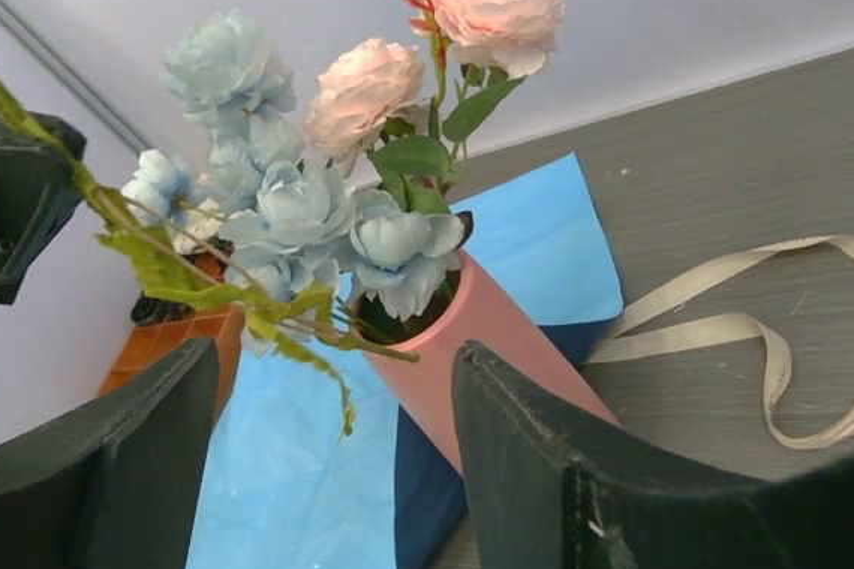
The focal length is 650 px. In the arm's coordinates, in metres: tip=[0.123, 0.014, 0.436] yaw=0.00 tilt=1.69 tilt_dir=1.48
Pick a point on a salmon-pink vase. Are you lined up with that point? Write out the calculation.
Salmon-pink vase: pixel (484, 318)
Spot straight below the gripper: below the picture
Offset right in the picture ≈ -0.017 m
Offset up in the picture ≈ 0.164 m
Picture right, in the arm's axes = (cos(yaw), sin(yaw)) = (cos(0.00), sin(0.00)) = (1.000, 0.000)
Picture up, in the arm's axes = (-sin(yaw), cos(yaw)) = (0.000, 1.000)
Move = offset right * picture right + offset up * picture up = -0.017 * (1.000, 0.000) + 0.164 * (0.000, 1.000) = (-0.017, 0.164) m
Target = tip + move = (0.123, 0.014) + (-0.017, 0.164) = (0.106, 0.178) m
Distance to move = sqrt((-0.017)^2 + 0.164^2) = 0.165 m
Lined up (within 0.02 m)? 0.165 >= 0.02, so no
